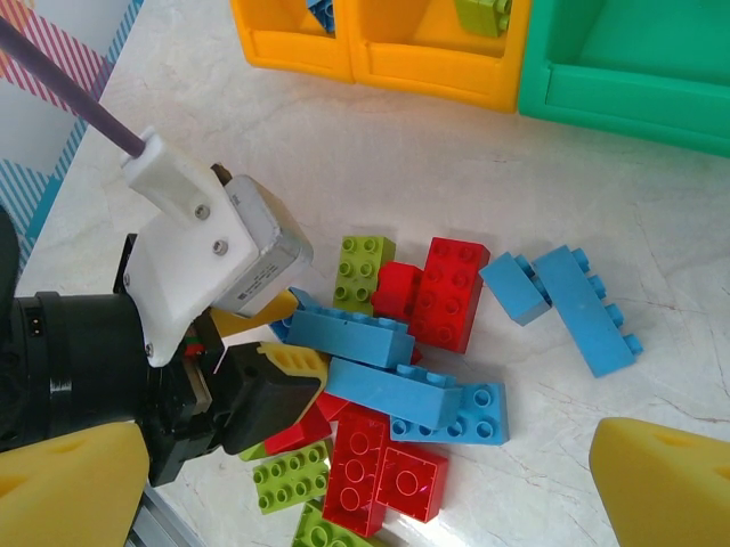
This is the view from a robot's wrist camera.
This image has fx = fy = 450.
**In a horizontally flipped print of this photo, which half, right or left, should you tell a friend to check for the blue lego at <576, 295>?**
Left

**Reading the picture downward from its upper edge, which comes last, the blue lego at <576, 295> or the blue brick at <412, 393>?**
The blue brick

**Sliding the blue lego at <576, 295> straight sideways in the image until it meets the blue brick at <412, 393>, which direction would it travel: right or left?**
Left

